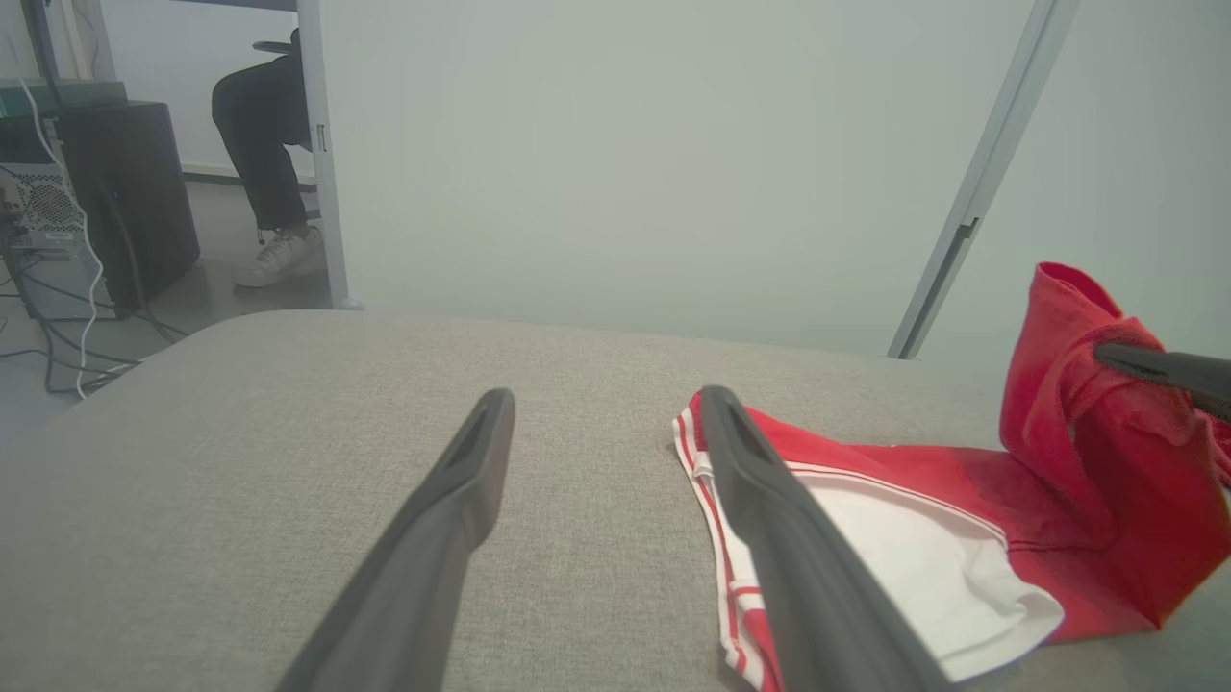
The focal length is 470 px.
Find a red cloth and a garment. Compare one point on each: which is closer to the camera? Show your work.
Red cloth: pixel (1100, 496), depth ≈ 27.5 cm
Garment: pixel (258, 94), depth ≈ 126.6 cm
Comparison: 27.5 < 126.6
Closer: red cloth
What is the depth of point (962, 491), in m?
0.30
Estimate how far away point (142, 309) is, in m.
1.14
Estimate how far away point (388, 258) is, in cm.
75.1
